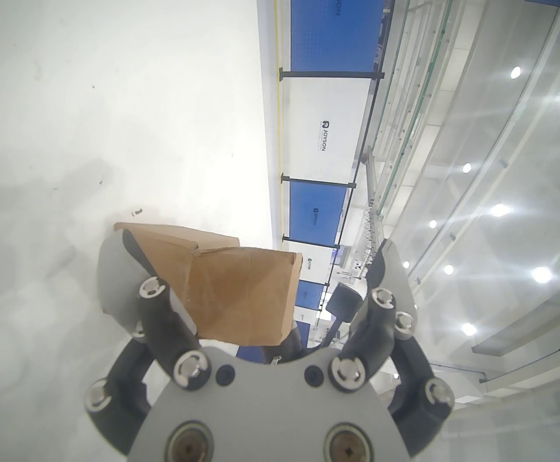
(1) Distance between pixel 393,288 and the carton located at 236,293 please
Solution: about 0.3 feet
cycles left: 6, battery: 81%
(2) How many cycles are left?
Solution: 6 cycles
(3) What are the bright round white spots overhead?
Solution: Ceiling lights.
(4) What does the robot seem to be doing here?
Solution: Probably picking up or handling a box.
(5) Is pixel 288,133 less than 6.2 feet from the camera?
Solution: no
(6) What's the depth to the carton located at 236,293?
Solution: about 0.4 feet
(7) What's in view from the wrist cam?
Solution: A brown cardboard box, gripper fingers, a white surface, blue and white panels, and ceiling lights.
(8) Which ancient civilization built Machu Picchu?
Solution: The Inca.
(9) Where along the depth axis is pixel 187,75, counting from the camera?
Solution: about 0.7 feet
